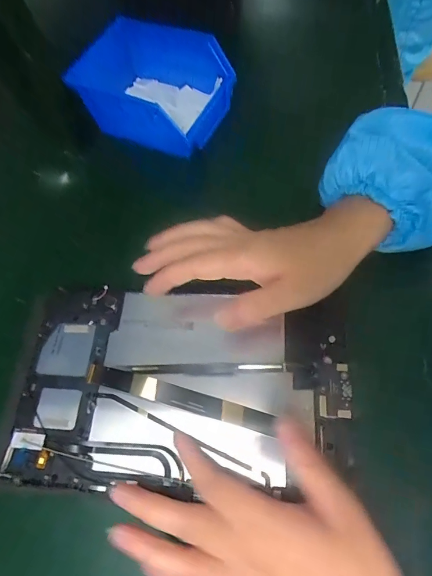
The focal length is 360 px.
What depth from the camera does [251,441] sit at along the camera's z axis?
249mm

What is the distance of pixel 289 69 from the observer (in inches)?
22.39

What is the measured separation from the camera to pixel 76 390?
27.4 cm

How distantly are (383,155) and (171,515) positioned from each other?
0.279m

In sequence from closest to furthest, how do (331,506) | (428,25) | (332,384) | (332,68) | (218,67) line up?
(331,506) < (332,384) < (218,67) < (332,68) < (428,25)

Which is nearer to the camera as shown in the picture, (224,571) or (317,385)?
(224,571)

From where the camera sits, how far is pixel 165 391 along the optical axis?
0.816ft

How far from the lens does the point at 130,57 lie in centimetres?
41.7

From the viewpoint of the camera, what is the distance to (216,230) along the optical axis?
0.909 ft

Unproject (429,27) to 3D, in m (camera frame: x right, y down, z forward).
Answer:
(0.433, -0.526, 0.733)

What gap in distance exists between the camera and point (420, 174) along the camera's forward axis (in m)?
0.258

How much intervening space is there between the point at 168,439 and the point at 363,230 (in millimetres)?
203

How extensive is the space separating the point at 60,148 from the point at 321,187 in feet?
0.923

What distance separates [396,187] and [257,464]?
0.216 m

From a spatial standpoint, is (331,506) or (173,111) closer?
(331,506)

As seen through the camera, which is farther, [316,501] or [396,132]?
[396,132]

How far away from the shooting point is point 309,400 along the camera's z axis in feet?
0.832

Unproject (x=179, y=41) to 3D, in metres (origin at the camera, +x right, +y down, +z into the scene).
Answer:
(-0.038, -0.261, 0.383)

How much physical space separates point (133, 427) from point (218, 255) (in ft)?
0.451

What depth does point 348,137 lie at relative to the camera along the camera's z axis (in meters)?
0.279

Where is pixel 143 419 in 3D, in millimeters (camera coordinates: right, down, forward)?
(-52, 94, 261)

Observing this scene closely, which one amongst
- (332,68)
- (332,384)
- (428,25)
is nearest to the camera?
(332,384)

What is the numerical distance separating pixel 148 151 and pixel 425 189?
286 mm
